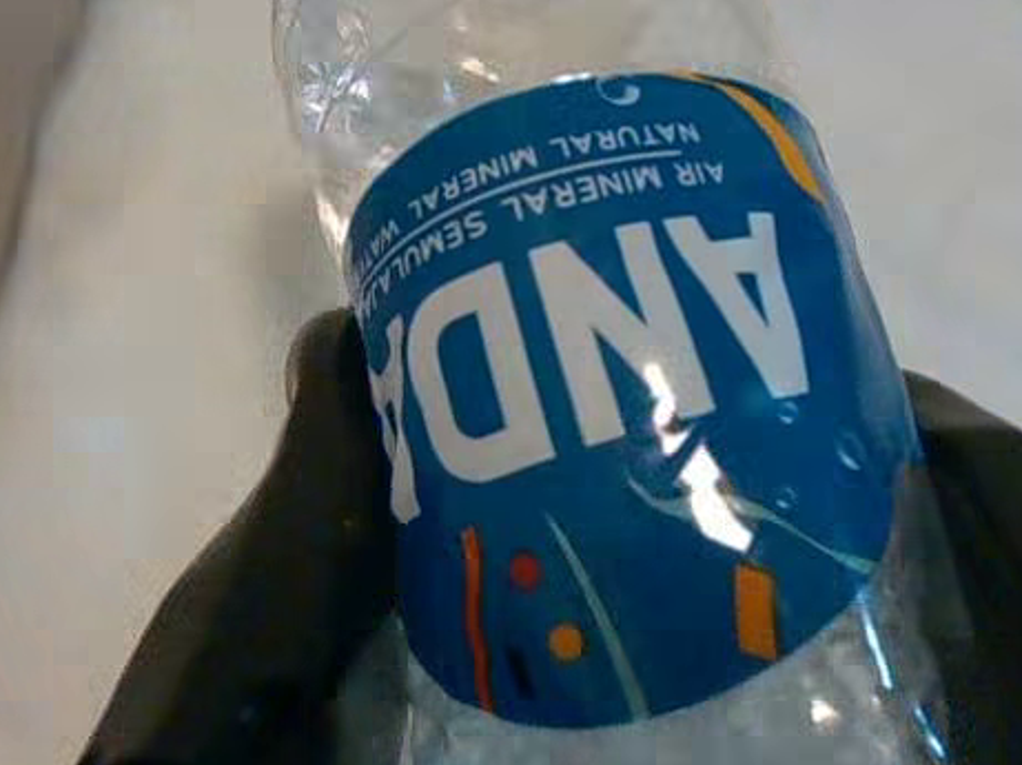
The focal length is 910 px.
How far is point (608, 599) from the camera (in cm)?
6.2
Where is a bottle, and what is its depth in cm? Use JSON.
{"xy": [641, 398], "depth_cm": 6.5}
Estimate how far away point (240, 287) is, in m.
0.194
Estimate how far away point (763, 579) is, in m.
0.063
